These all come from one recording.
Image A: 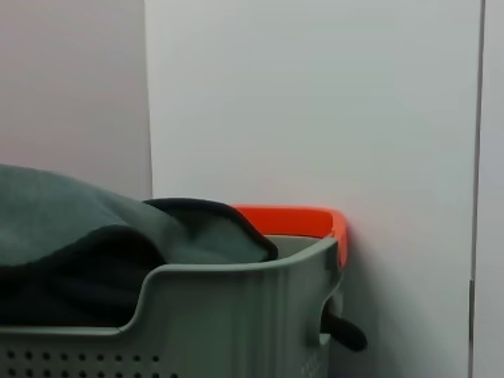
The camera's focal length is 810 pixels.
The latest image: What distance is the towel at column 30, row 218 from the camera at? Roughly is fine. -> 51 cm
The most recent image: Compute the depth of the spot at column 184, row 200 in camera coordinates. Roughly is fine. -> 68 cm
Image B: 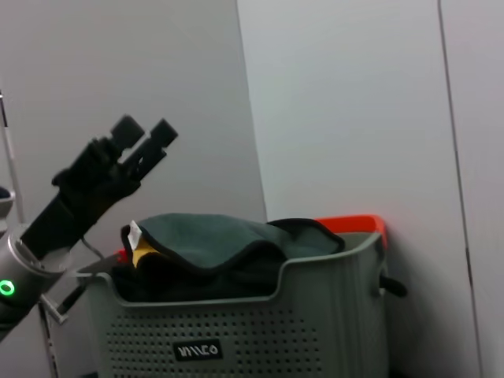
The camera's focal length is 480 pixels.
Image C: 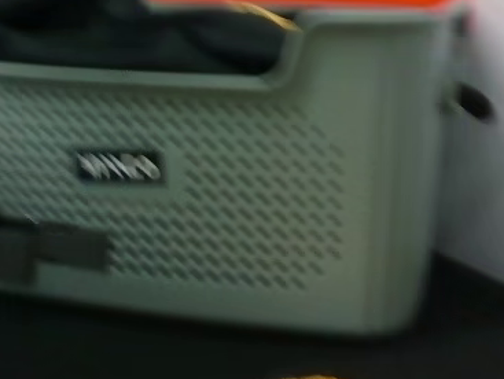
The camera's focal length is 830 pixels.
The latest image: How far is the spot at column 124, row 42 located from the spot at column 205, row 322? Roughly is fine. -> 18 cm
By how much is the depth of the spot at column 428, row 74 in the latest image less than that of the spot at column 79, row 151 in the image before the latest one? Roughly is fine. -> 28 cm
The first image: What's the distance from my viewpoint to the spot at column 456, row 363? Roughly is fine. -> 56 cm
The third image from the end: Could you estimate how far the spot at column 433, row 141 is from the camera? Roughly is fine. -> 56 cm
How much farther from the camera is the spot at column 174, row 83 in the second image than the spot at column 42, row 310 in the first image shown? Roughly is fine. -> 34 cm
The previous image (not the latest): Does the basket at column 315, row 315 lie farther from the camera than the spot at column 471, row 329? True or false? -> false
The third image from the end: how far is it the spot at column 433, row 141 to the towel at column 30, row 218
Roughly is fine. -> 27 cm
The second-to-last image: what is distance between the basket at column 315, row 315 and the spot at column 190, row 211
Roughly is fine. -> 40 cm
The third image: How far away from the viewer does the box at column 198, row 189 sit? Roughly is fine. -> 49 cm
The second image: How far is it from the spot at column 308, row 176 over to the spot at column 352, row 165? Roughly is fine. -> 10 cm
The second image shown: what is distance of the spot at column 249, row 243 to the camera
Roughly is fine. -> 53 cm
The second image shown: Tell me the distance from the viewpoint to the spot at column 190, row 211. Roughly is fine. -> 82 cm
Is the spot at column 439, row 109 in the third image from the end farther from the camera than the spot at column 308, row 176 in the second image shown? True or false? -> false
